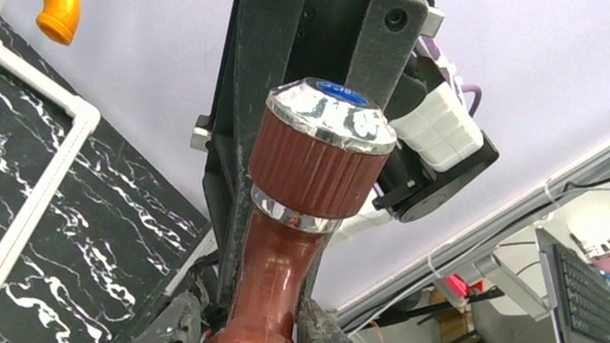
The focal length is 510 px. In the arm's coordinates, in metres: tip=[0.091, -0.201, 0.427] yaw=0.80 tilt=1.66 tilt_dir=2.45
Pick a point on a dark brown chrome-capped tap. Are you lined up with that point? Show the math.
Dark brown chrome-capped tap: pixel (323, 145)
Spot straight below the gripper: (249, 305)
Error right in the image: about -0.020 m, ignoring height (the point only appears right of the landing spot because of the viewpoint)
Error up in the image: about 0.010 m
Image right, in the arm's axes = (cos(yaw), sin(yaw)) = (cos(0.80), sin(0.80)) = (0.697, 0.717)
Image up, in the arm's axes = (-sin(yaw), cos(yaw)) = (-0.717, 0.697)
Move = error right * image right + error up * image up = -0.020 * (0.697, 0.717) + 0.010 * (-0.717, 0.697) = (-0.021, -0.007) m
Goal = tip + move = (0.091, -0.201) + (-0.021, -0.007) = (0.070, -0.208) m
Length of the move = sqrt((-0.021)^2 + (-0.007)^2) = 0.022 m
Lined up (within 0.02 m)? 0.022 >= 0.02, so no
